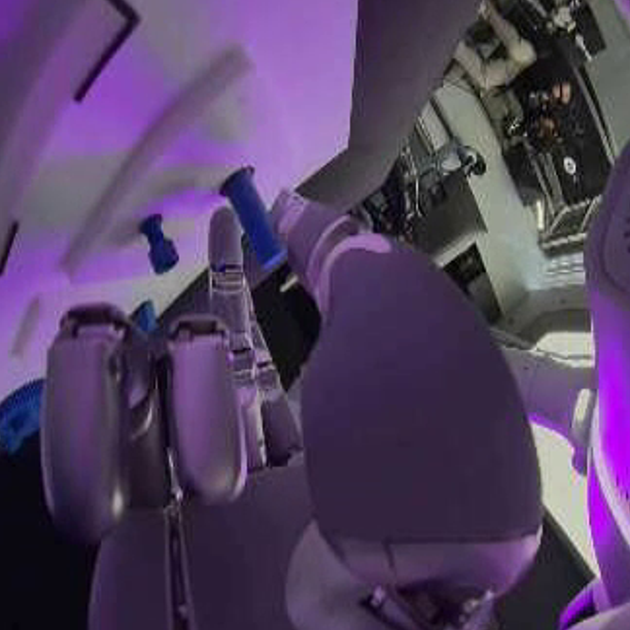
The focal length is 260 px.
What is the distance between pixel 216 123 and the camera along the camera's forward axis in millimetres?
86

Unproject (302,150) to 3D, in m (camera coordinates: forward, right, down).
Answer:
(0.164, -0.008, -0.089)

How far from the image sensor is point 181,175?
0.096 metres

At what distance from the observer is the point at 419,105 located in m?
0.232

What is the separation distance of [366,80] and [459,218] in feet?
4.809

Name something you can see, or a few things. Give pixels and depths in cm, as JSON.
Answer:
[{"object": "blue peg", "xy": [251, 220], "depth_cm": 12.6}]

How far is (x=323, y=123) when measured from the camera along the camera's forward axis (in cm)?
15.0

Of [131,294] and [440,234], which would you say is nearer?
[131,294]

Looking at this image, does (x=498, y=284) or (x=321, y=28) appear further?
(x=498, y=284)

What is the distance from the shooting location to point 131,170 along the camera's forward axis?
7.4cm

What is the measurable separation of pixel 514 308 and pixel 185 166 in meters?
3.509

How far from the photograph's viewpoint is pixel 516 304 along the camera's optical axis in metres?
2.601

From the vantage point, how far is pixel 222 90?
76 millimetres

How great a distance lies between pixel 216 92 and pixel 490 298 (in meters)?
3.286

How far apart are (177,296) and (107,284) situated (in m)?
0.135

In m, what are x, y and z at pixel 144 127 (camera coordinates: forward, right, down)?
(0.065, -0.055, -0.048)

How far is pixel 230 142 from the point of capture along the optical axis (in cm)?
10.2

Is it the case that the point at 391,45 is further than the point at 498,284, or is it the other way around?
the point at 498,284
